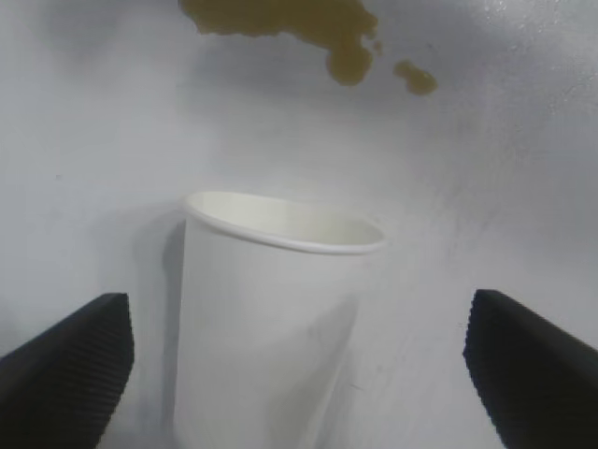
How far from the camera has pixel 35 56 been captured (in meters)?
0.201

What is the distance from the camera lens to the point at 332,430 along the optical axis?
0.686ft

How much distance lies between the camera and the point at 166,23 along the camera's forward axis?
0.661ft

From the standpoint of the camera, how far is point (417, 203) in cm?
20.7

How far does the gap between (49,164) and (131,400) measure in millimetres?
105

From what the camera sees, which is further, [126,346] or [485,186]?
[485,186]

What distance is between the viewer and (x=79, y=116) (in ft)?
0.663

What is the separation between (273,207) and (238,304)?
0.224ft

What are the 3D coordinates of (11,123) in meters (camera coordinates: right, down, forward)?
(-0.121, -0.037, 0.201)

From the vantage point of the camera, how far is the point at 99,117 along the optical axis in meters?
0.202

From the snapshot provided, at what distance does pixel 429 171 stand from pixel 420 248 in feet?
0.109

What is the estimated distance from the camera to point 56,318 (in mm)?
204

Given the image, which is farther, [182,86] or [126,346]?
[182,86]

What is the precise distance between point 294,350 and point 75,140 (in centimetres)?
12.9

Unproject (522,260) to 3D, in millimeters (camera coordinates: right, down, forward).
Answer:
(94, 21, 210)

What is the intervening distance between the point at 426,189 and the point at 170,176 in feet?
0.358

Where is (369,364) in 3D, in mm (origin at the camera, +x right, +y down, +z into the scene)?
(28, 66, 209)

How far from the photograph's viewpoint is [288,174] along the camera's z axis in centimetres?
20.5

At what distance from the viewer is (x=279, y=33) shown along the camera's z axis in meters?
0.203

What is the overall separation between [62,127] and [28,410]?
5.95 inches
